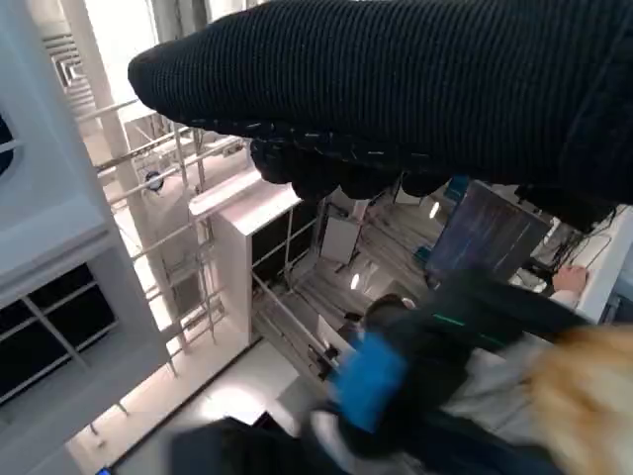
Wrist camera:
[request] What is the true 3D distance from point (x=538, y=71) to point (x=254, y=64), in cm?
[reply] About 4.3 cm
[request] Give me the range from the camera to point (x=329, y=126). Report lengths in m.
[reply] About 0.068 m
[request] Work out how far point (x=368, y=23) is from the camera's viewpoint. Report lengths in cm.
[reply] About 6.0 cm
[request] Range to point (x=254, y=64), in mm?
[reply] About 68 mm
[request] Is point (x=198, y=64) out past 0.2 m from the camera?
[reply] No
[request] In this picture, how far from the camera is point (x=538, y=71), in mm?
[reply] About 51 mm
